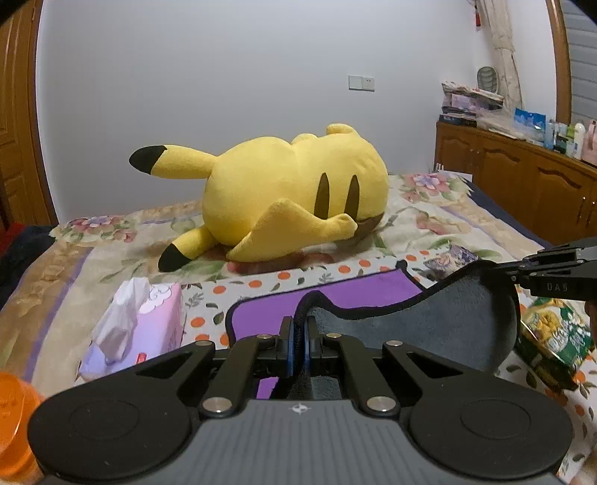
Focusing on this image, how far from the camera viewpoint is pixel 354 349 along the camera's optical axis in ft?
0.30

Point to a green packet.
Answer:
(552, 336)

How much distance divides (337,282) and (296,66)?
4.553ft

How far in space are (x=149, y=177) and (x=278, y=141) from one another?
3.927ft

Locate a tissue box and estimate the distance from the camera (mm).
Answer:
[138, 328], 254 mm

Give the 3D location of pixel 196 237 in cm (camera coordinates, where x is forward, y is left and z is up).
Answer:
(53.6, 21.3, 4.4)

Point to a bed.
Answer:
[429, 209]

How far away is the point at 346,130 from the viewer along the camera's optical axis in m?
0.57

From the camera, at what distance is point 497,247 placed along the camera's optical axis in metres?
0.55

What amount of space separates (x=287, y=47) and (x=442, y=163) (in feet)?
4.14

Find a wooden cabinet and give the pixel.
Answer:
[522,179]

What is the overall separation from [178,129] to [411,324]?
4.959ft

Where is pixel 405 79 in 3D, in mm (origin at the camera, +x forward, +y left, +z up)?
(1417, -667, 1149)

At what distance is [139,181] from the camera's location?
1.35 m

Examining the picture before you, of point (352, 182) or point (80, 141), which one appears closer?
point (352, 182)

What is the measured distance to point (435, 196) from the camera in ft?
2.76

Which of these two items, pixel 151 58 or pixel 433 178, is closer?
pixel 433 178

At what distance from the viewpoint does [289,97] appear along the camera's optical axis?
135.5 centimetres

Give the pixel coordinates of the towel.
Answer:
[422, 328]

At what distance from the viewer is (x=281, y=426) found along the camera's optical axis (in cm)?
5.3

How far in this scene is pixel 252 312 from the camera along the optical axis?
368 mm
